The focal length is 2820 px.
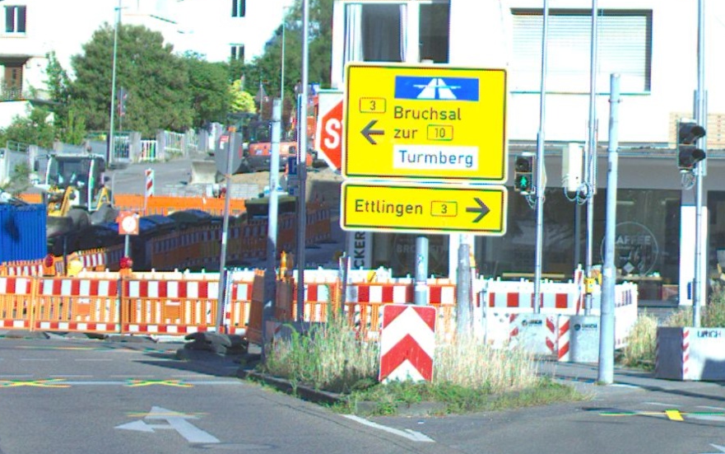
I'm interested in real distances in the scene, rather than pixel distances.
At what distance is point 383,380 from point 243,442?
16.4ft

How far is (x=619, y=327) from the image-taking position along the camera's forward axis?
36847 millimetres

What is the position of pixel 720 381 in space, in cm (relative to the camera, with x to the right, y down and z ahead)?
(407, 175, 3187)

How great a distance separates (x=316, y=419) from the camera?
25398mm

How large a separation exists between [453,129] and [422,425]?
522 cm

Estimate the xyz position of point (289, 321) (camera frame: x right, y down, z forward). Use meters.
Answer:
(-0.97, 1.25, 37.63)

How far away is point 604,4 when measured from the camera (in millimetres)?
49368

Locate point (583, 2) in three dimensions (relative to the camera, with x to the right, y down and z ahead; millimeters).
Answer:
(3861, -3916, 49405)

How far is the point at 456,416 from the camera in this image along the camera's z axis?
26268 mm

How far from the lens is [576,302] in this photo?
1789 inches

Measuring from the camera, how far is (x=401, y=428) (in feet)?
79.2

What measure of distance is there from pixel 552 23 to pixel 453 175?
21.0 meters

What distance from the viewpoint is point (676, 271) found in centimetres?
4934

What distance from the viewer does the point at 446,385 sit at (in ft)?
88.3

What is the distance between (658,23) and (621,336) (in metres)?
13.6

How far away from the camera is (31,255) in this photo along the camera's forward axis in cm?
5843
